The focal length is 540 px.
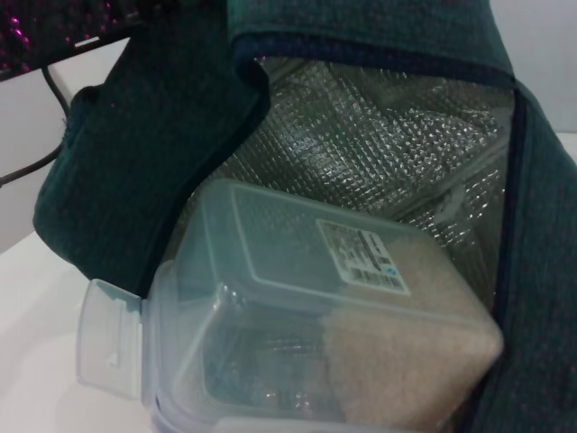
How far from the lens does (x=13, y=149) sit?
0.94 metres

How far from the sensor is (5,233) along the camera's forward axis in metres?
0.95

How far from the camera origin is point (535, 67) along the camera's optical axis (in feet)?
1.09

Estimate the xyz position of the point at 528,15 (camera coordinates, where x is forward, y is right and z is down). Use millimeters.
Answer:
(315, 134, -115)

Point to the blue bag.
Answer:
(154, 135)

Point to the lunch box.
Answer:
(297, 335)

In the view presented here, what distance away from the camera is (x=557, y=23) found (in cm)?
30.6

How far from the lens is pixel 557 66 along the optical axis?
12.61 inches

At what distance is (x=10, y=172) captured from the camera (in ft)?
3.11

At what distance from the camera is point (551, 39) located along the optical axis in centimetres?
31.4

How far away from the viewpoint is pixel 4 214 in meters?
0.95
